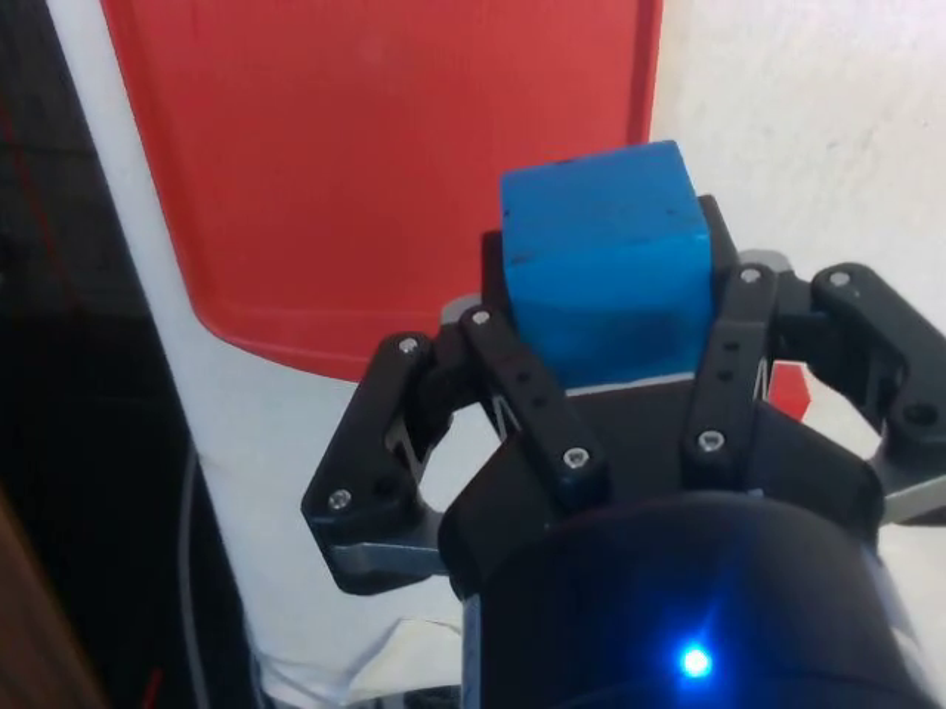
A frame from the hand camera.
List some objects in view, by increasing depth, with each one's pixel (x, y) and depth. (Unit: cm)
red tray: [327, 173]; 48.6 cm
small red object: [790, 392]; 53.7 cm

